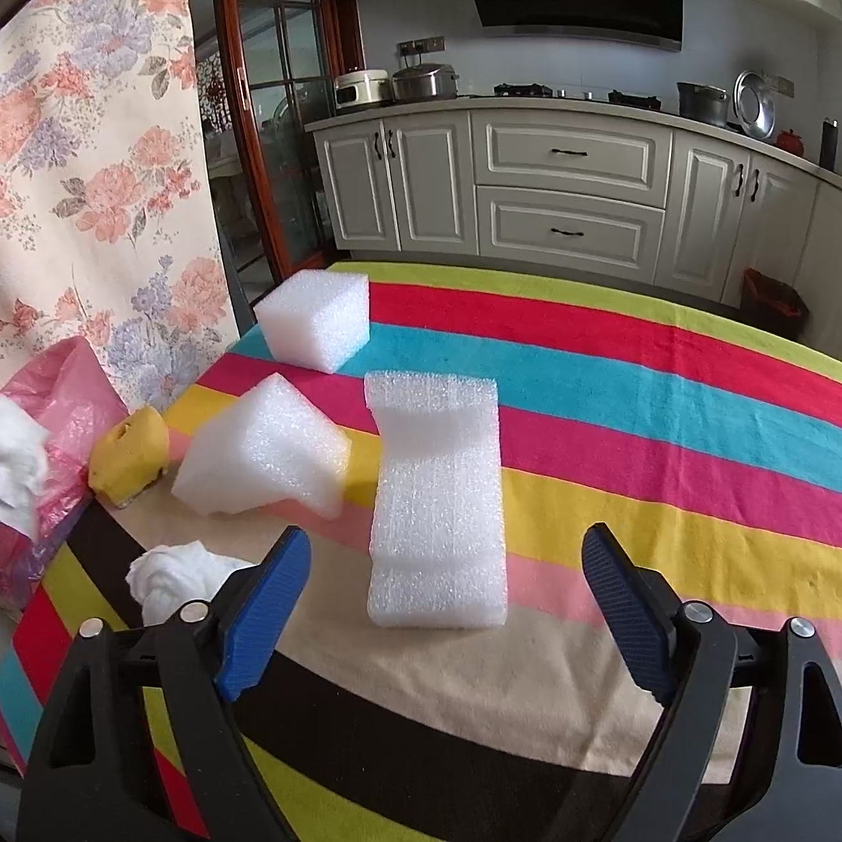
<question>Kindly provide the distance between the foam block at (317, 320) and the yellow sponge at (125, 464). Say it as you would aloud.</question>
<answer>Six inches</answer>
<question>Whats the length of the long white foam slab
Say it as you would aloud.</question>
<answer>Four inches</answer>
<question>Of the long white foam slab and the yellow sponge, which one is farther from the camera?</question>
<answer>The yellow sponge</answer>
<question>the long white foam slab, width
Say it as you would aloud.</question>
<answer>Two inches</answer>
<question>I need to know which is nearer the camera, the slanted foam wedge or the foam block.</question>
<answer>The slanted foam wedge</answer>
